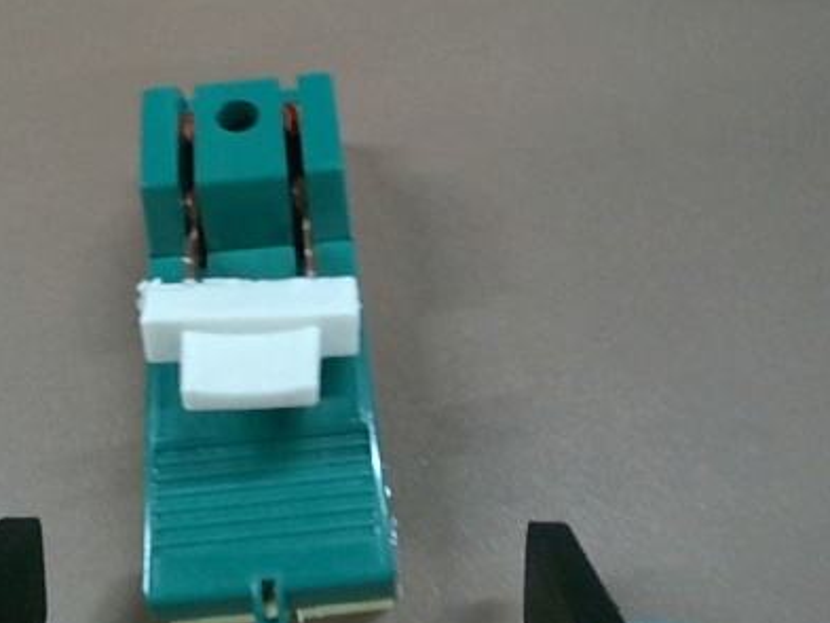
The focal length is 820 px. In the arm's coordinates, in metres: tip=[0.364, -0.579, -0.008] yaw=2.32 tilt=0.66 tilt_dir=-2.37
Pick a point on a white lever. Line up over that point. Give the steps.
White lever: at (250, 336)
Where the gripper would land: (284, 567)
Offset right in the image ≈ -0.002 m
Offset up in the image ≈ 0.027 m
Image right, in the arm's axes = (cos(yaw), sin(yaw)) = (cos(2.32), sin(2.32)) = (-0.681, 0.732)
Image up, in the arm's axes = (-sin(yaw), cos(yaw)) = (-0.732, -0.681)
Move = offset right × image right + offset up × image up = -0.002 × (-0.681, 0.732) + 0.027 × (-0.732, -0.681) = (-0.018, -0.020) m
Target = tip + move = (0.364, -0.579) + (-0.018, -0.020) = (0.346, -0.599) m
Length of the move = √((-0.018)² + (-0.020)²) = 0.027 m
Lined up to begin with (within 0.02 m)? 0.027 ≥ 0.02, so no
